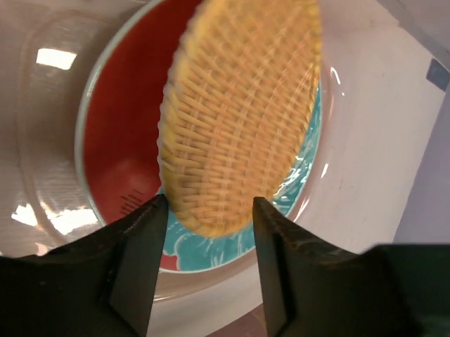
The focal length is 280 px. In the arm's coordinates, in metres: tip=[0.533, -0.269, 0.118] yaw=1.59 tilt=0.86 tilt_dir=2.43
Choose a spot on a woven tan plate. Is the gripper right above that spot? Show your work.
Woven tan plate: at (241, 89)
Going straight down, the gripper lands at: (194, 194)
Gap right in the image ≈ 0.036 m
Gap up in the image ≈ 0.058 m
Image right, in the arm's axes = (cos(yaw), sin(yaw)) = (cos(1.59), sin(1.59)) = (-0.019, 1.000)
Image up, in the arm's axes = (-sin(yaw), cos(yaw)) = (-1.000, -0.019)
Move = gap right * image right + gap up * image up = 0.036 * (-0.019, 1.000) + 0.058 * (-1.000, -0.019) = (-0.059, 0.035) m
New position = tip + move = (0.533, -0.269) + (-0.059, 0.035) = (0.474, -0.234) m
Distance to move = sqrt((-0.059)^2 + 0.035^2) = 0.069 m
Lined up (within 0.02 m)? 0.069 >= 0.02, so no
